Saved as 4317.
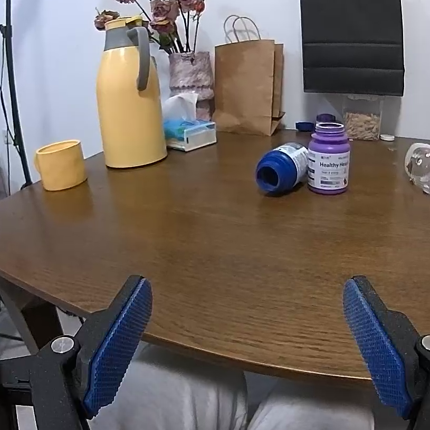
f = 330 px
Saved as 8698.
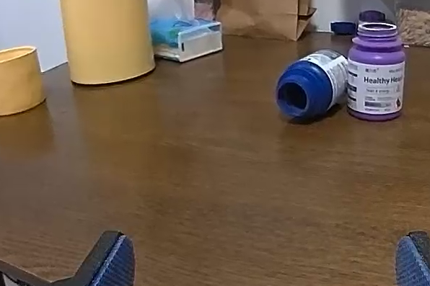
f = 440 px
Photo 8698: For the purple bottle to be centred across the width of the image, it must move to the left.
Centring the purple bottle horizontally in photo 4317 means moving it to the left.
